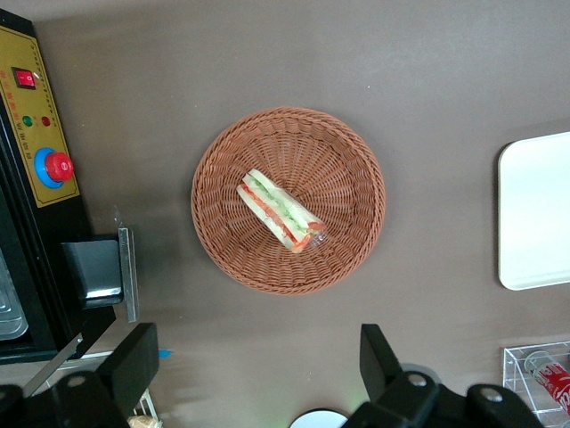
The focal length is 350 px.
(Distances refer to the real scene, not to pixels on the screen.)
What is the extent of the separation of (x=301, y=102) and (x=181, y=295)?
0.398 metres

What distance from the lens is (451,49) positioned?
0.507 m

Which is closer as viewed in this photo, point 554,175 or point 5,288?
point 5,288

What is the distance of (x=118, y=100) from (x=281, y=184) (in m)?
0.285

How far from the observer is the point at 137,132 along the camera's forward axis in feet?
1.792

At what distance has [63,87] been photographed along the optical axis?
527mm

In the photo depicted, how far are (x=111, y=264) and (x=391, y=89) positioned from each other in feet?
1.665

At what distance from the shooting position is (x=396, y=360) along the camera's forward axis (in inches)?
4.60

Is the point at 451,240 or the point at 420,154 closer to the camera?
the point at 420,154

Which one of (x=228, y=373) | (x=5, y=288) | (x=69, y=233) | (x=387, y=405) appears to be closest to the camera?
(x=387, y=405)

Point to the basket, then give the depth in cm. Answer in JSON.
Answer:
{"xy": [356, 241], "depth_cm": 55.3}

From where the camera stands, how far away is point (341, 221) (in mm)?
569

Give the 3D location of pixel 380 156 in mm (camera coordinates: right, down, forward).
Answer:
(150, -100, 554)

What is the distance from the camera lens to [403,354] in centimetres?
66.6

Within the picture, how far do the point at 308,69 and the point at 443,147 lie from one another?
0.247 m

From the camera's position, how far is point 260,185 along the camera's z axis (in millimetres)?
513

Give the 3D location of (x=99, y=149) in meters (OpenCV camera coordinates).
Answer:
(-0.303, -0.112, 0.554)

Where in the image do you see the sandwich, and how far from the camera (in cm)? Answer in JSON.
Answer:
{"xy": [280, 211], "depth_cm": 48.1}

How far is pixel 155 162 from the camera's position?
56.0 centimetres
